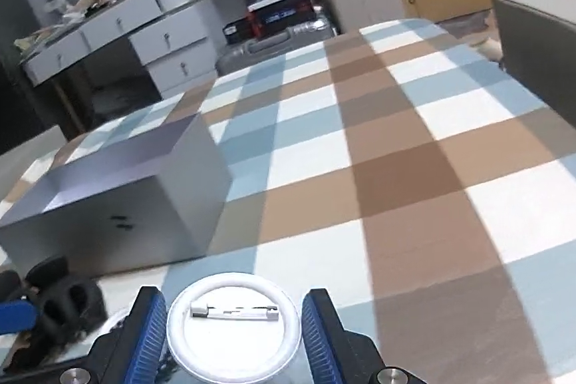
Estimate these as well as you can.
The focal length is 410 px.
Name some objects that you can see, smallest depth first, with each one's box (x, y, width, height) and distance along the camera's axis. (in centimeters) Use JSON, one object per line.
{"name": "silver suitcase", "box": [216, 17, 120, 59], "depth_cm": 148.7}
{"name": "white drawer cabinet", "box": [148, 39, 69, 54], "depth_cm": 177.4}
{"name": "white drawer cabinet", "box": [24, 31, 66, 54], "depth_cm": 180.9}

